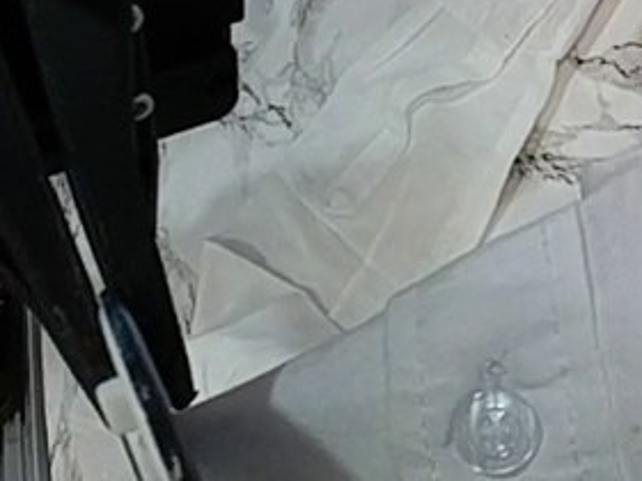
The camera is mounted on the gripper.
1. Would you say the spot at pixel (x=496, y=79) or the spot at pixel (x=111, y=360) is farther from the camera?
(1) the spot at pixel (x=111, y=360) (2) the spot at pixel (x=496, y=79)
2
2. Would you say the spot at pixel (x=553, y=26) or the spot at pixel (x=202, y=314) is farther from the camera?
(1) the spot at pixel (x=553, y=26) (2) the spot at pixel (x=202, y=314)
2
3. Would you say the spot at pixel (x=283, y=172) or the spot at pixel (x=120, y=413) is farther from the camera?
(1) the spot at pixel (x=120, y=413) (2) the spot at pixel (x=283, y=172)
2
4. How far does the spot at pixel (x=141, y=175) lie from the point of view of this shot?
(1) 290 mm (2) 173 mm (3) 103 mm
3
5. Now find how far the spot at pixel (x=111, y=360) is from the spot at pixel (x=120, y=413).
7 mm
